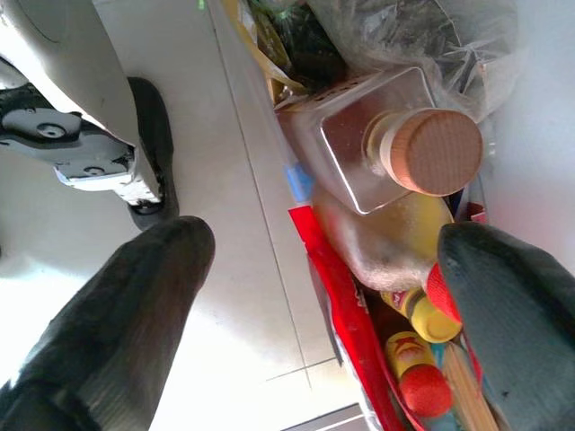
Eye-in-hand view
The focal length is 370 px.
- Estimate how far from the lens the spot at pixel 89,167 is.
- 257 mm
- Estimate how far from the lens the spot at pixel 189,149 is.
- 538 mm
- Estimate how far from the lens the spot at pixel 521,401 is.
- 70 mm
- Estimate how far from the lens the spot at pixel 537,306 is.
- 64 mm
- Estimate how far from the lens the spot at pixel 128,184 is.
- 346 mm
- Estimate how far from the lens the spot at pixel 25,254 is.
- 545 mm
